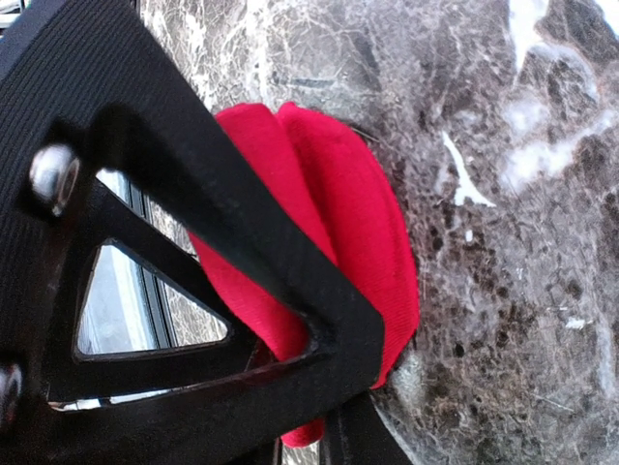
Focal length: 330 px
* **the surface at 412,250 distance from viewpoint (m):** 0.072
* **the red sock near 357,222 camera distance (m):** 0.072
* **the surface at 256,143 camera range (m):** 0.070
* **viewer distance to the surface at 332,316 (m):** 0.053
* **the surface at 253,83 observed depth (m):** 0.105
